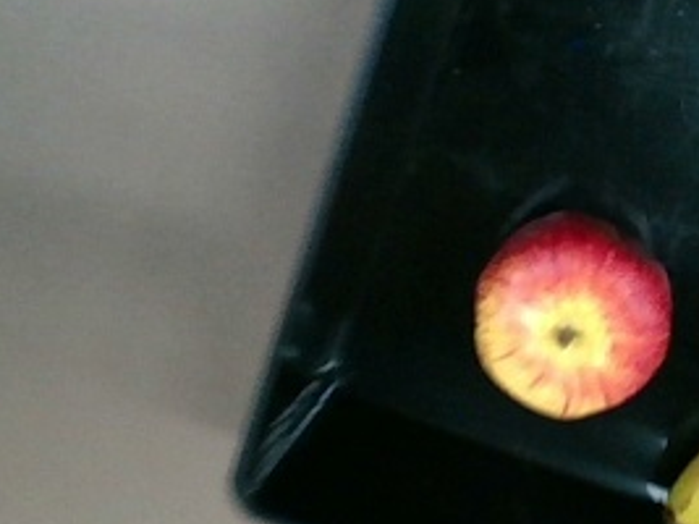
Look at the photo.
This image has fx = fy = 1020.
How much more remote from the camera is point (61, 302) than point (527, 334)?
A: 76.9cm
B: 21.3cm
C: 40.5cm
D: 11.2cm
D: 11.2cm
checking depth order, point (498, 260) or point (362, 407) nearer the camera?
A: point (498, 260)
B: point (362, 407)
A: point (498, 260)
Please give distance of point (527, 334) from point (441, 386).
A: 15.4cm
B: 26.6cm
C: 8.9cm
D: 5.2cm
C: 8.9cm
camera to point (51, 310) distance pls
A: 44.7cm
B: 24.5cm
A: 44.7cm
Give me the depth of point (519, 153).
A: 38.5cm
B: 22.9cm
A: 38.5cm
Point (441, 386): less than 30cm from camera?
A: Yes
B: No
B: No
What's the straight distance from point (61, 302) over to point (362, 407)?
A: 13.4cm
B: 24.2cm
A: 13.4cm
